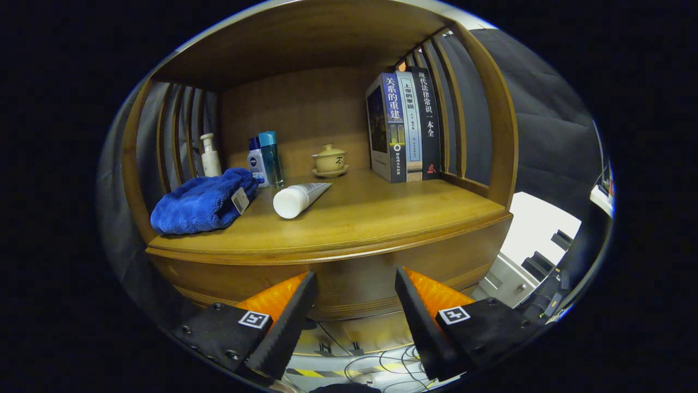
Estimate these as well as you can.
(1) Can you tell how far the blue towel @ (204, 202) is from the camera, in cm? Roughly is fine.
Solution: 16 centimeters.
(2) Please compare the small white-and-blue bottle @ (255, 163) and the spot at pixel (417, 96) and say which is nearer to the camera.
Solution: The spot at pixel (417, 96).
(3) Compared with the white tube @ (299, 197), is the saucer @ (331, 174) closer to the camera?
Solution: No.
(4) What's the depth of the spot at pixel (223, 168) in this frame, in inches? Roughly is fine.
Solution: 17 inches.
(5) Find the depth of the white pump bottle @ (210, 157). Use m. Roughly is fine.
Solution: 0.30 meters.
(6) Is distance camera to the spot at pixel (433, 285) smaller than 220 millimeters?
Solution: Yes.
